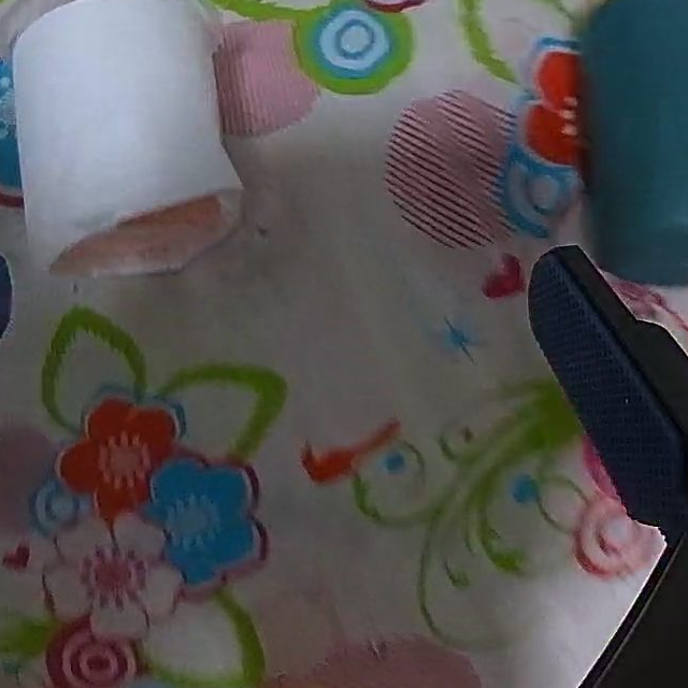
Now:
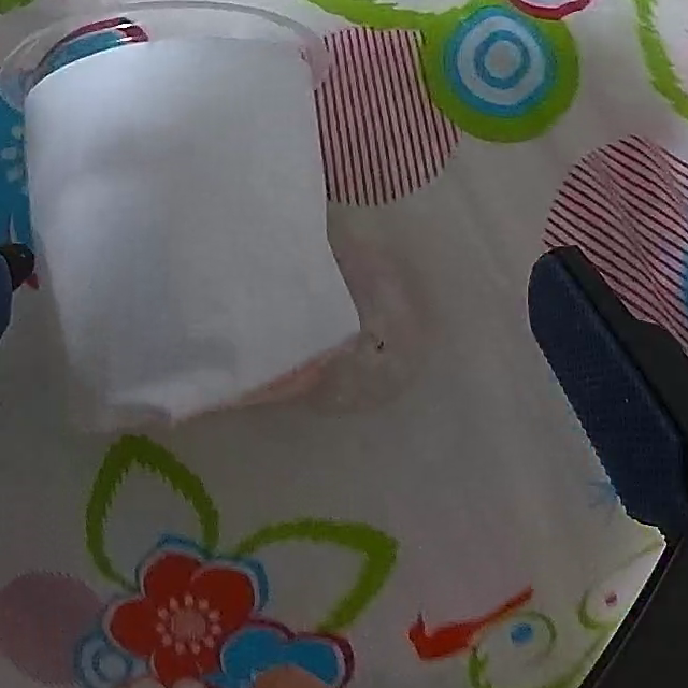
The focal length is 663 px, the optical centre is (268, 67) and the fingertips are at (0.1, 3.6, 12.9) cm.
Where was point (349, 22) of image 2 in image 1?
[241, 16]
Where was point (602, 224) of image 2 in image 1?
[432, 150]
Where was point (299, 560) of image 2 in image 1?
[209, 399]
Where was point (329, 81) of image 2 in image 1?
[223, 55]
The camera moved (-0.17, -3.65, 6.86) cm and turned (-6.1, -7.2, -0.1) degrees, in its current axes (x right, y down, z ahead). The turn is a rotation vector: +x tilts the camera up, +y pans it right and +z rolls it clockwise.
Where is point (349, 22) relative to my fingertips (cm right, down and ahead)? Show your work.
Match in image 1: (241, 16)
Lens distortion: small
With the camera's turn undone = (241, 16) rotated by (6.1, 7.2, 0.1) degrees = (325, -56)
Shift in y = -56 - 22 = -78 px
Pixels from centre = -56 - 67 = -123 px
Depth = (focal length * move down - pixels from centre * move ahead) / shift = (663 * (-3.65) - (-123) * 6.86) / (-78) = (-2419.95 - (-843.78)) / (-78) = -1576.17 / (-78) = 20.2 cm
Right of the camera = (x - centre x) * depth / focal length = (349 - 268) * 20.2 / 663 = 2.5 cm
Down from the camera = (y - centre y) * depth / focal length = (22 - 67) * 20.2 / 663 = -1.4 cm
Offset = (right, down, depth) - fingertips = (2.5, -1.4, 20.2) - (0.1, 3.6, 12.9) = (2.4, -5.0, 7.3) cm
Is that point where the fingertips would close? no
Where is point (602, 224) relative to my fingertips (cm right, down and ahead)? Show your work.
Match in image 1: (432, 150)
Lens distortion: too large to triangulate
Depth ~ 15.8 cm
Right of the camera ~ 8.9 cm
Down from the camera ~ 4.2 cm
Offset = (right, down, depth) - fingertips = (8.9, 4.2, 15.8) - (0.1, 3.6, 12.9) = (8.8, 0.6, 2.9) cm
Is that point where the fingertips would close? no
